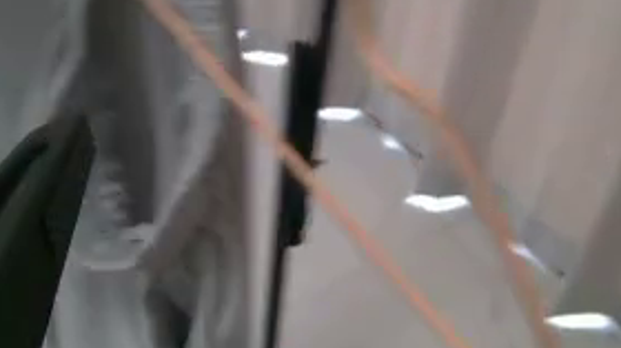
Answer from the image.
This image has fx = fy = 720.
How much farther than pixel (511, 320) is pixel (398, 38) from the camera? I need it in metres.
0.27 m
Depth of pixel (380, 103) from the viewer? I need it in metres.
1.88 m
Depth to pixel (429, 7), please. I need it in metres.
1.61 m
Could you estimate how far pixel (400, 156) is from the camera? I need it in metres.
1.84 m
Depth reading at pixel (573, 242)? I need it in metres.
1.50 m
